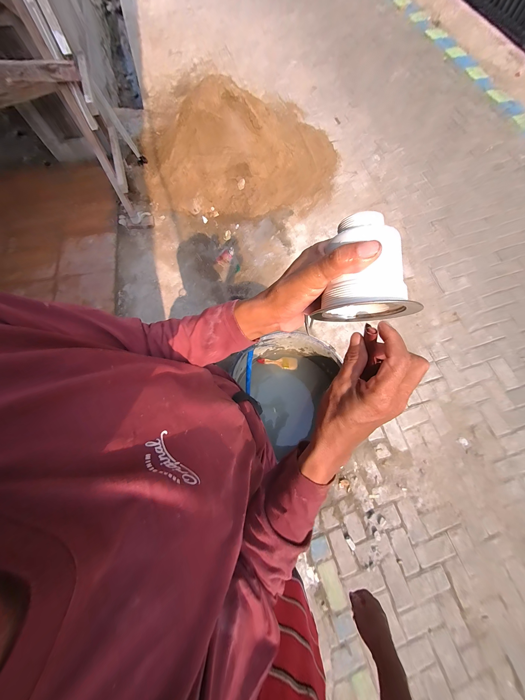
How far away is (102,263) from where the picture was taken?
5.517 feet

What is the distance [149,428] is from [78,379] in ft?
0.243

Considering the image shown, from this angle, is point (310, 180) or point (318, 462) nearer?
point (318, 462)

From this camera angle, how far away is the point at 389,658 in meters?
0.464

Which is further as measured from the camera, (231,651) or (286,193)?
(286,193)

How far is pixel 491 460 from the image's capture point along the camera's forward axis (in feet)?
4.564

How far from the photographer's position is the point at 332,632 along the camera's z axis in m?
1.106

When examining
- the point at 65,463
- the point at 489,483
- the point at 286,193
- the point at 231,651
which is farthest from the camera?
the point at 286,193

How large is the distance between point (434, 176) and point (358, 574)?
2.983 meters

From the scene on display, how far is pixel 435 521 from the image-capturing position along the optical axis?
1.300 meters

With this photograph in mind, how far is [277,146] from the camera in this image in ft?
6.119

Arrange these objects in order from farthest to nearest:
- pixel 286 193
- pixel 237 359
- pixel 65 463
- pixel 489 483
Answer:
pixel 286 193
pixel 489 483
pixel 237 359
pixel 65 463

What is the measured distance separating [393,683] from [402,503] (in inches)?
42.46

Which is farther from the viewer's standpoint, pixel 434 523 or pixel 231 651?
pixel 434 523

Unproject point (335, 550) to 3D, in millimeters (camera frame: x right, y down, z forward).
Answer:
(386, 1055, 1213)

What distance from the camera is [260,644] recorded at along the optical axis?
0.250 m

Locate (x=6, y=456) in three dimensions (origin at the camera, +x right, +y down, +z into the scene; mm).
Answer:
(-159, 66, 143)

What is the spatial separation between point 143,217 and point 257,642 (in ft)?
7.390

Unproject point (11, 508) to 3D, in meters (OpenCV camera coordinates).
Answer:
(-0.144, 0.091, 0.132)

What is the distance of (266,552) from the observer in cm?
28.3

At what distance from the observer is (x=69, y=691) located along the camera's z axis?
0.119 metres

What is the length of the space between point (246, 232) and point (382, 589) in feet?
7.975

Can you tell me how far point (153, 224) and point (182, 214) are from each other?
259 millimetres
